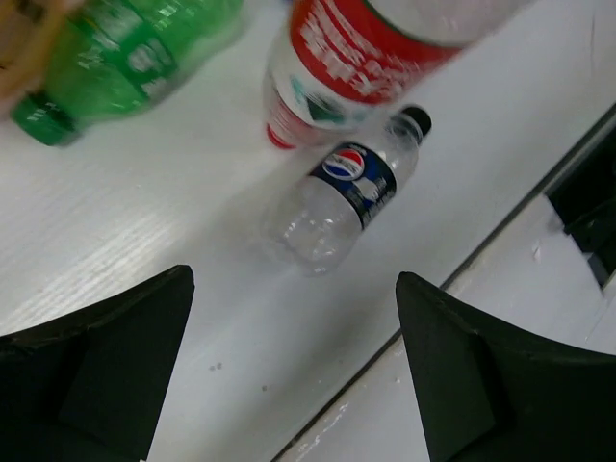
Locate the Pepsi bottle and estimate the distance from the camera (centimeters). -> [351, 197], 23.9 cm
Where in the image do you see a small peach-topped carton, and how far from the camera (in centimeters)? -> The camera can't see the small peach-topped carton from here.
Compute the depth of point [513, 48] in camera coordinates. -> Point [513, 48] sits about 35.4 cm away.
